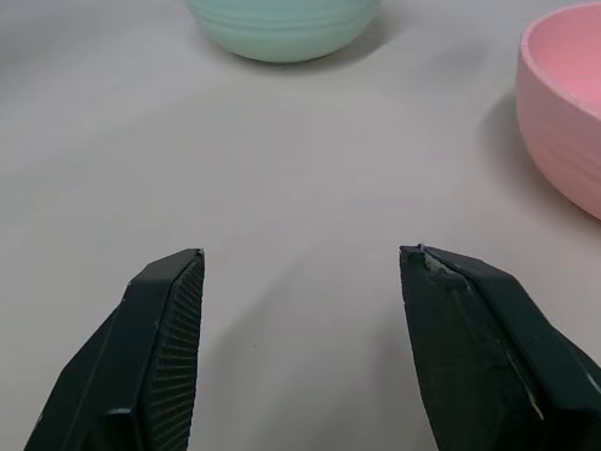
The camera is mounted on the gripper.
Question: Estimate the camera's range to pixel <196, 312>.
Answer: Approx. 9.0 cm.

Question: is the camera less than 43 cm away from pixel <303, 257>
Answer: Yes.

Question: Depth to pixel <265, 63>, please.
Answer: Approx. 29.7 cm.

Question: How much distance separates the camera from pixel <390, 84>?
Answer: Approx. 28.0 cm.

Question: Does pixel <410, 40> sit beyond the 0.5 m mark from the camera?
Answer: No.

